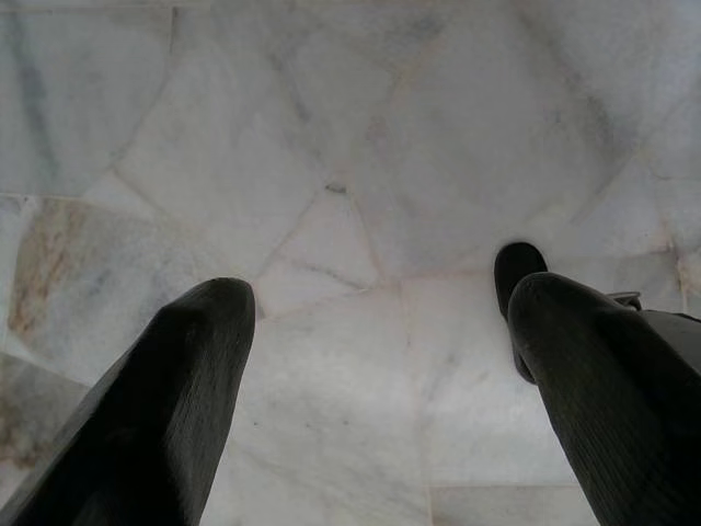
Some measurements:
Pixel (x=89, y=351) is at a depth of 80 cm.
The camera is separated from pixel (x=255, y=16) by 71 cm.
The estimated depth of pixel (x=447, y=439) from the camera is 67 cm.
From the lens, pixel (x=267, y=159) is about 70 cm away.
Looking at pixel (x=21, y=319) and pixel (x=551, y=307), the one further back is pixel (x=21, y=319).
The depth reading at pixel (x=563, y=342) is 8 cm.
